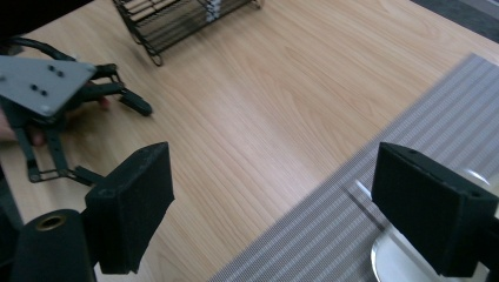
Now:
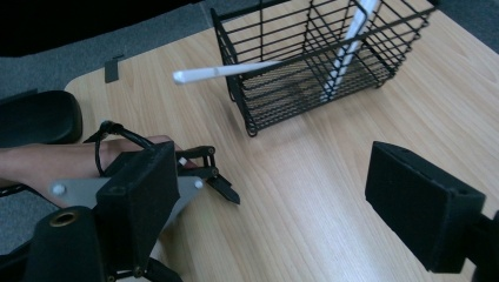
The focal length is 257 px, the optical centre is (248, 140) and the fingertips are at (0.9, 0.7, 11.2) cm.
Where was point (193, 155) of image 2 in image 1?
[98, 74]
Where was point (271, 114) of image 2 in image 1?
[165, 38]
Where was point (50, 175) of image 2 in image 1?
out of view
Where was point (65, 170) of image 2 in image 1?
out of view
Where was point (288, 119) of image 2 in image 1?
[184, 40]
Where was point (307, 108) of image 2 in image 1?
[197, 28]
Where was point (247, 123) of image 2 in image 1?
[148, 52]
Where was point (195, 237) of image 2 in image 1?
[115, 141]
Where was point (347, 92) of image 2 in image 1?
[228, 9]
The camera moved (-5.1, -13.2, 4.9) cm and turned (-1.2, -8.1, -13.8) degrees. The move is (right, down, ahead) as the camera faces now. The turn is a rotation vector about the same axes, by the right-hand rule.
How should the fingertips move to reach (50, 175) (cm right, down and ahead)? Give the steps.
Same point in image 1: out of view, so can't triangulate
Depth by eye ≈ 22.5 cm
Right of the camera ≈ -17.6 cm
Down from the camera ≈ 3.1 cm
From the fingertips = (right, down, depth) − fingertips = (-17.6, 3.1, 22.5) − (0.9, 0.7, 11.2) = (-18.5, 2.4, 11.3) cm
Between the fingers? no
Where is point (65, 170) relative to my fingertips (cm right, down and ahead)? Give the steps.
Same point in image 1: out of view, so can't triangulate
Depth by eye ≈ 22.2 cm
Right of the camera ≈ -16.1 cm
Down from the camera ≈ 2.7 cm
From the fingertips = (right, down, depth) − fingertips = (-16.1, 2.7, 22.2) − (0.9, 0.7, 11.2) = (-17.0, 2.0, 11.0) cm
Between the fingers? no
